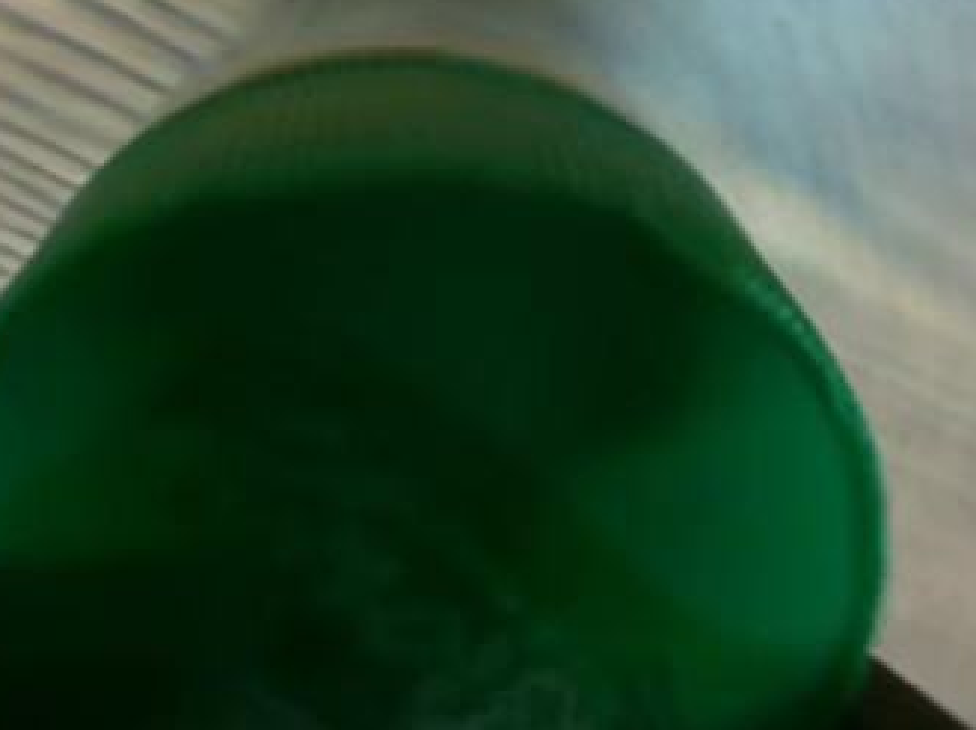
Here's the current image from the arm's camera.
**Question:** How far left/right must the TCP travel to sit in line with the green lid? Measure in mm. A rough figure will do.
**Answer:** Left 2 mm

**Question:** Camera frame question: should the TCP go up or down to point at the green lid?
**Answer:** Up

